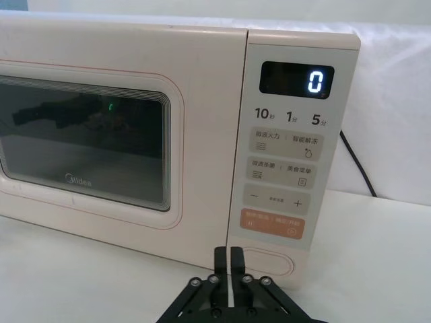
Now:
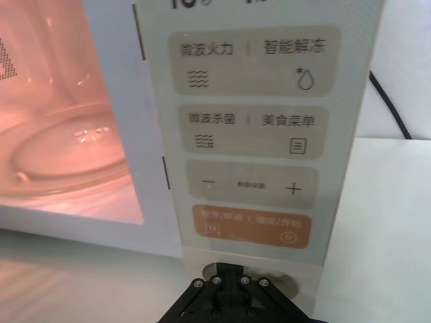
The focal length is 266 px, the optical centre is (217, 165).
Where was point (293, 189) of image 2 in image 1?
[297, 203]
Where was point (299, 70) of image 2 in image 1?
[306, 149]
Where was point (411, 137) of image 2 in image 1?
[376, 195]
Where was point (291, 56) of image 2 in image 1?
[303, 143]
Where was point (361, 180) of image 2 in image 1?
[337, 220]
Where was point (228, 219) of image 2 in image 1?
[260, 218]
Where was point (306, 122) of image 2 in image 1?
[307, 171]
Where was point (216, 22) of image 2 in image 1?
[274, 126]
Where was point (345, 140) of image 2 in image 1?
[323, 181]
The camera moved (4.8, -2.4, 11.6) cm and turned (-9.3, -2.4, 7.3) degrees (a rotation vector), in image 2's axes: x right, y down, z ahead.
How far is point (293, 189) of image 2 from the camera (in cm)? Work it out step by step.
Same point in image 1: (297, 203)
Lens distortion: small
With the camera's turn undone = (297, 203) rotated by (9.3, 2.4, -7.3) degrees = (310, 149)
Shift in y = 149 − 189 = -40 px
Pixels from centre = 149 − 165 = -16 px
Depth = (focal length × move down − pixels from centre × move ahead) ÷ shift = (266 × (-2.4) − (-16) × 11.6) ÷ (-40) = (-638.4 − (-185.6)) ÷ (-40) = -452.8 ÷ (-40) = 11.3 cm
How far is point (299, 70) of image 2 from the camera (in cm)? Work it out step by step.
Same point in image 1: (306, 149)
Lens distortion: small
With the camera's turn undone = (306, 149) rotated by (9.3, 2.4, -7.3) degrees = (315, 92)
Shift in y = 92 − 70 = 22 px
Pixels from centre = 92 − 165 = -73 px
Depth = (focal length × move down − pixels from centre × move ahead) ÷ shift = (266 × (-2.4) − (-73) × 11.6) ÷ 22 = (-638.4 − (-846.8)) ÷ 22 = 208.4 ÷ 22 = 9.5 cm
